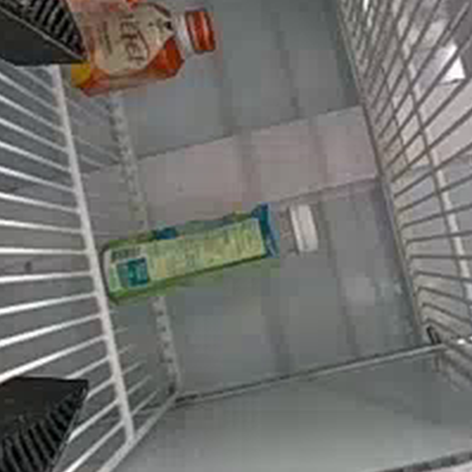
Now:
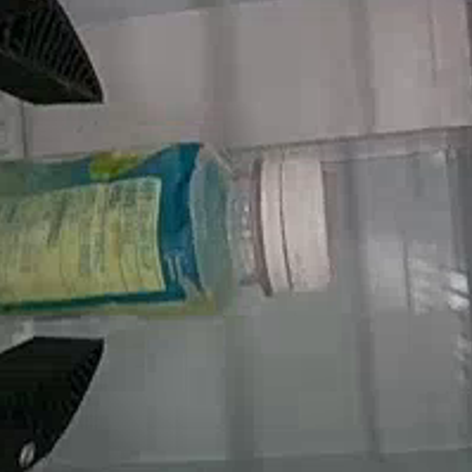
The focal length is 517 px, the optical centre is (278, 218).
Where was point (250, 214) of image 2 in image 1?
[288, 226]
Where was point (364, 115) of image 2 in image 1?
[324, 179]
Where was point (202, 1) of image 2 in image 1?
[230, 131]
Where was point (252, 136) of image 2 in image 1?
[271, 196]
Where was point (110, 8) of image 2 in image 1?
[182, 140]
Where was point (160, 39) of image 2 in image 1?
[214, 154]
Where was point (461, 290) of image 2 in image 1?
[387, 261]
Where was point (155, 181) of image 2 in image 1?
[255, 219]
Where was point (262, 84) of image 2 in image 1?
[269, 170]
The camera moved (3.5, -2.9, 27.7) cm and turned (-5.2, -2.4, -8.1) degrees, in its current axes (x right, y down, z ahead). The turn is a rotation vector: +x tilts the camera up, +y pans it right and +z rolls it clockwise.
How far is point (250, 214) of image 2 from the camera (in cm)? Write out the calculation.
Match in image 1: (288, 226)
Lens distortion: small
With the camera's turn undone = (288, 226) rotated by (5.2, 2.4, 8.1) degrees = (312, 182)
Disparity in x = 312 - 250 = 62 px
Pixels from centre = 312 - 278 = 34 px
Depth = (focal length * move right - pixels from centre * move ahead) / disparity = (517 * 3.5 - 34 * 27.7) / 62 = (1809.5 - 941.8) / 62 = 867.7 / 62 = 14.0 cm
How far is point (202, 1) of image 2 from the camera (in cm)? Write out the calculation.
Match in image 1: (230, 131)
Lens distortion: small
With the camera's turn undone = (230, 131) rotated by (5.2, 2.4, 8.1) degrees = (267, 78)
Disparity in y = 78 - 1 = 77 px
Pixels from centre = 78 - 218 = -140 px
Depth = (focal length * move down - pixels from centre * move ahead) / disparity = (517 * (-2.9) - (-140) * 27.7) / 77 = (-1499.3 - (-3878)) / 77 = 2378.7 / 77 = 30.9 cm
